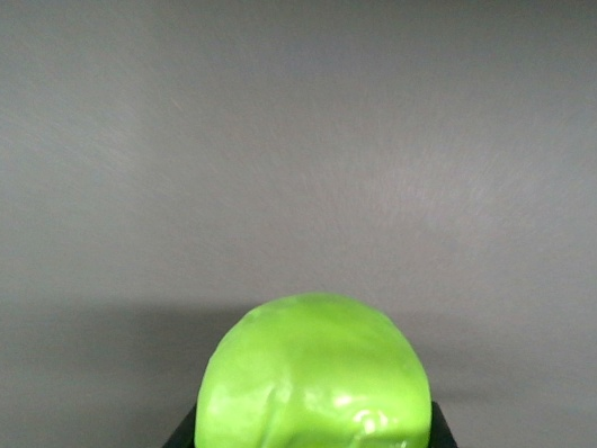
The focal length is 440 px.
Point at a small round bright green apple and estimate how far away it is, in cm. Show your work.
Pixel: (314, 410)
Endpoints: (196, 416), (429, 416)
Size in pixels = 429 - 196 = 233 px
Real size: about 6.8 cm
Distance from the camera = focal length * real size / size in pixels = 440 * 6.8 / 233 = 12.8 cm
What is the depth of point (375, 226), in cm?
21.9
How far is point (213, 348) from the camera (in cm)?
22.0
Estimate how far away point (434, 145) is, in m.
0.218
